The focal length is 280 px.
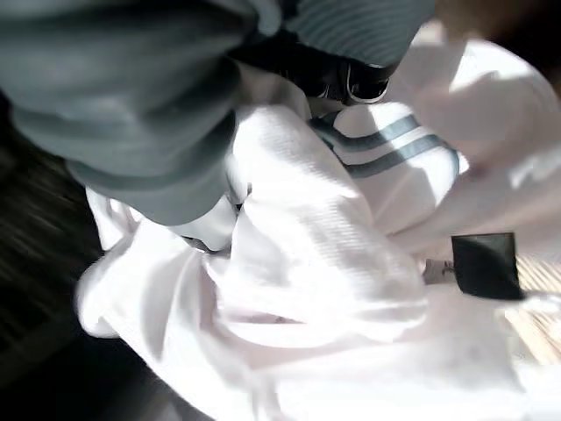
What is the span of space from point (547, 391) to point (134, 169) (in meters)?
0.17

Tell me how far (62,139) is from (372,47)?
8.5cm

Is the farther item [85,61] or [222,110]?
[222,110]

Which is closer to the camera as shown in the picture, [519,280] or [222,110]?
[222,110]

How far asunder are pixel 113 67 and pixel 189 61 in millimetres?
14

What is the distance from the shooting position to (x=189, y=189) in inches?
2.95

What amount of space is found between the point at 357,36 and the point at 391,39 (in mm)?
11

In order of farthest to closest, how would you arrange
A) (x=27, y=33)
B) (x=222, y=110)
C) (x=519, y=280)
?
(x=519, y=280) > (x=222, y=110) > (x=27, y=33)

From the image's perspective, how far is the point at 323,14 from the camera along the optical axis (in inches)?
2.78

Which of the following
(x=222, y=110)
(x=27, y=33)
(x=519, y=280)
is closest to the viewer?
(x=27, y=33)

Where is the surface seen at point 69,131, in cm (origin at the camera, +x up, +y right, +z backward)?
(2.0, -4.2, -6.0)

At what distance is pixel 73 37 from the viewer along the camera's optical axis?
0.04 meters

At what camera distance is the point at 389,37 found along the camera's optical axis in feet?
0.26

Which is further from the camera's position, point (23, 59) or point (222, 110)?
point (222, 110)

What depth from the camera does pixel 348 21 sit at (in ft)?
0.24

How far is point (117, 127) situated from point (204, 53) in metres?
0.02

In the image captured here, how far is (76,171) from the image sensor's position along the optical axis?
72 mm

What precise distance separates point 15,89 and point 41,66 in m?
0.01

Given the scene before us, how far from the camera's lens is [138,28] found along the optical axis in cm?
4.5

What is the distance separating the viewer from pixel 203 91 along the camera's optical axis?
0.201 feet

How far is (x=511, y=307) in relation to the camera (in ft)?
0.38

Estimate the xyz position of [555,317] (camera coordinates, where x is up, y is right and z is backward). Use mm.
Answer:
(-37, 115, -108)

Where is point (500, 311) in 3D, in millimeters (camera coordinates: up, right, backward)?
(-37, 98, -116)
